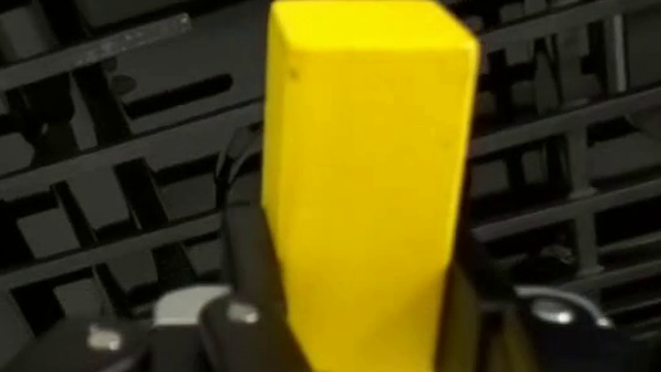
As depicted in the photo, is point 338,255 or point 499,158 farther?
point 499,158

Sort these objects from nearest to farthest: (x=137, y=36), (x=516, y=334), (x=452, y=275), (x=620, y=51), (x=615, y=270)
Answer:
(x=516, y=334)
(x=452, y=275)
(x=137, y=36)
(x=620, y=51)
(x=615, y=270)

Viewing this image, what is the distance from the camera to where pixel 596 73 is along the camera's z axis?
0.426 meters

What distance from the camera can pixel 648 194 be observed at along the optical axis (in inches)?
18.09

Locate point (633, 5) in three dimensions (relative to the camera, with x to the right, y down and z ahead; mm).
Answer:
(119, -73, 401)

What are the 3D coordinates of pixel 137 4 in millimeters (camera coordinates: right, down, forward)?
(-77, -73, 367)

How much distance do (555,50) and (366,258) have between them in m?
0.282

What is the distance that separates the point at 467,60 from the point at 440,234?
0.092 ft

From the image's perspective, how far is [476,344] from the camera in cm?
14.5

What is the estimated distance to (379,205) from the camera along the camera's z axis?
0.150m

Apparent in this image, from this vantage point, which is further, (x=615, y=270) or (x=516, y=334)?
(x=615, y=270)

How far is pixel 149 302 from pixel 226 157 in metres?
0.097

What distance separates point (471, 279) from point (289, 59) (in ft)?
0.142

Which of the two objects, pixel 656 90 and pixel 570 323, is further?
pixel 656 90

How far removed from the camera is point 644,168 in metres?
0.461

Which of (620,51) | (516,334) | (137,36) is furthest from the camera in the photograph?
(620,51)

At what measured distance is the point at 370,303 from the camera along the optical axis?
6.11 inches

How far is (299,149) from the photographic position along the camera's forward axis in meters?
0.144

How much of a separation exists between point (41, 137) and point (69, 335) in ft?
0.964

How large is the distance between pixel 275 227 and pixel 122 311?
33.4 centimetres

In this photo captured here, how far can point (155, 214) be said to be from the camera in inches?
16.89

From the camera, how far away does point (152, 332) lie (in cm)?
12.3

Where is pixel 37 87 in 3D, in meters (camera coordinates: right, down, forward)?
(-0.123, -0.041, 0.381)
